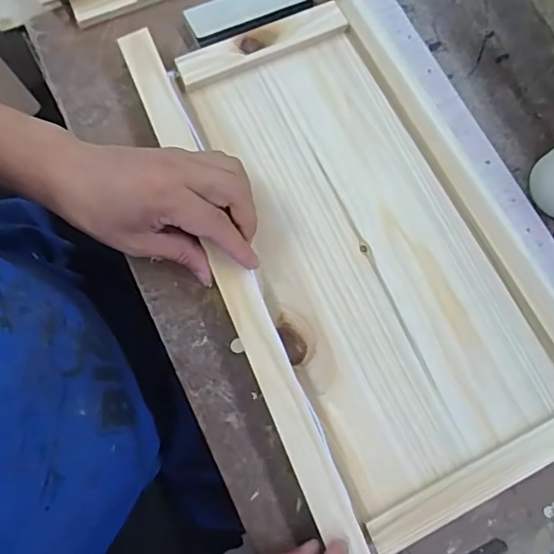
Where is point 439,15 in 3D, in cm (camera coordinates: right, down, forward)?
(15.8, -25.3, 50.1)

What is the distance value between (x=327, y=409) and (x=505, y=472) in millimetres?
144

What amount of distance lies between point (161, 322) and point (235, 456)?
0.120 m

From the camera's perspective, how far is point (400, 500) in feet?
1.247

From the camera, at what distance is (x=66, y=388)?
0.369 metres

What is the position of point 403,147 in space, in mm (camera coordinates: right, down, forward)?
(110, -112, 447)

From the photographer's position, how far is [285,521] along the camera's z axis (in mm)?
388

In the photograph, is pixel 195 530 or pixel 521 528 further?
pixel 195 530

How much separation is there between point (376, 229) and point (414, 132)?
94 millimetres

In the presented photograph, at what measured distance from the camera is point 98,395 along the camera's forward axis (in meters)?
0.399

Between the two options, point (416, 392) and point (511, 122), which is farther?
point (511, 122)

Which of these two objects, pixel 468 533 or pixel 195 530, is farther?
pixel 195 530

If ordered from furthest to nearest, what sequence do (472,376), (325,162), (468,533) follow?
1. (325,162)
2. (472,376)
3. (468,533)

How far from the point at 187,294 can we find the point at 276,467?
15.3cm

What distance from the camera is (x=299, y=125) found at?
1.510ft

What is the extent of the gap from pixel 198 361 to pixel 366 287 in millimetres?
148

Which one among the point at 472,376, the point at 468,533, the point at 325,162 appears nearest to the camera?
the point at 468,533

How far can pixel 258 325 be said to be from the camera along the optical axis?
1.308 feet

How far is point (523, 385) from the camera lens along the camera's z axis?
15.98 inches

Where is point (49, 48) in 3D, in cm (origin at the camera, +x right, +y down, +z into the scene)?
(-20.2, -20.4, 48.6)

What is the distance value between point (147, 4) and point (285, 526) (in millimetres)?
463

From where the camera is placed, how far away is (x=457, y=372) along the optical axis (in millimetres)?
411

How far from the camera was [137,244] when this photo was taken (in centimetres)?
38.3
